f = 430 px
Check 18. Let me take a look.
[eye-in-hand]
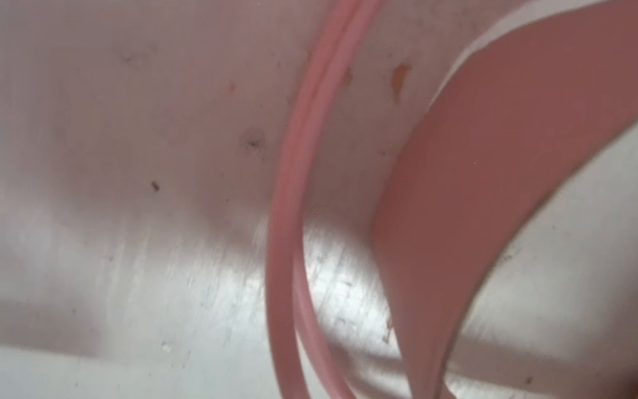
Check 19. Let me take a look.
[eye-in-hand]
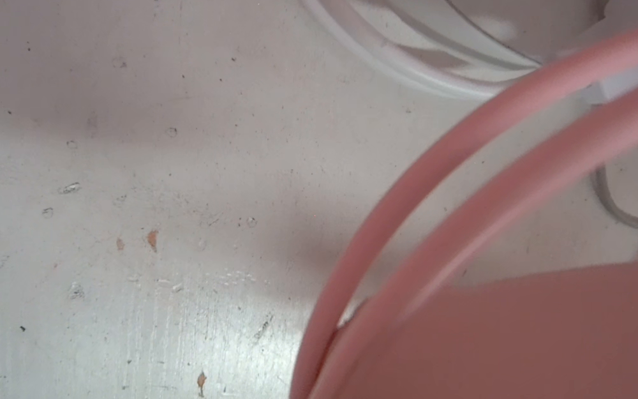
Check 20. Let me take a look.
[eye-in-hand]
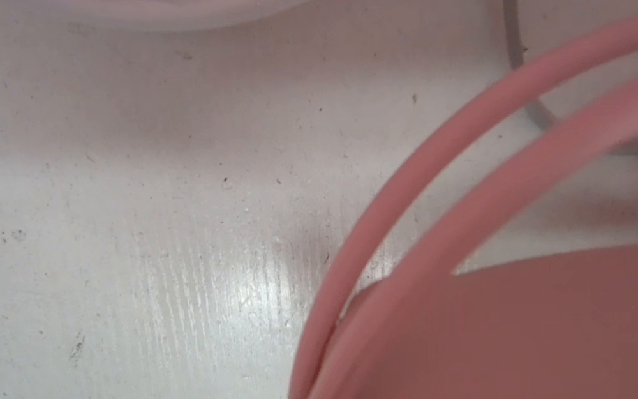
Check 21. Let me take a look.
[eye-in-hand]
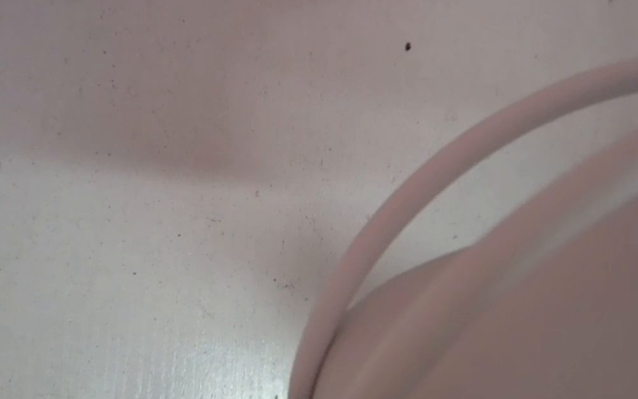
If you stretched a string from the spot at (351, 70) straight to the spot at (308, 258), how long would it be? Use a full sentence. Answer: The direct distance between the spot at (351, 70) and the spot at (308, 258) works out to 6.2cm.
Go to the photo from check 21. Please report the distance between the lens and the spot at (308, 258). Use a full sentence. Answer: The distance from the camera to the spot at (308, 258) is 15.2cm.
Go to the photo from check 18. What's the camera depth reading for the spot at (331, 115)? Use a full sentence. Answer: The spot at (331, 115) has a depth from the camera of 9.7cm.
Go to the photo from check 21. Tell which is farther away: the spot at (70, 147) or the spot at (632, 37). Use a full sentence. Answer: Of the spot at (70, 147) and the spot at (632, 37), the one with the larger depth is the spot at (632, 37).
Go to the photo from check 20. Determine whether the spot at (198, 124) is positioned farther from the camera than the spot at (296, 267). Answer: no
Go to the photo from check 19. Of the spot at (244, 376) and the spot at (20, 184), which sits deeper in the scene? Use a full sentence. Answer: As for the spot at (244, 376) and the spot at (20, 184), the farther away is the spot at (244, 376).
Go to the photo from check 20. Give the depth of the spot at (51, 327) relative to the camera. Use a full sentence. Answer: The depth of the spot at (51, 327) is 14.9cm.
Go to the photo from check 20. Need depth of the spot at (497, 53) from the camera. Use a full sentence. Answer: The camera is separated from the spot at (497, 53) by 13.6cm.
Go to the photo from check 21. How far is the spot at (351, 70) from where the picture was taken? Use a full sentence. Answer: The camera sees the spot at (351, 70) at a depth of 14.3cm.
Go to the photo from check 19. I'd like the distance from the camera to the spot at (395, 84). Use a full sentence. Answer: The spot at (395, 84) appears at a camera distance of 18.1cm.
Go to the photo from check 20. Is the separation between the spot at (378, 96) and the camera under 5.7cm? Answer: no
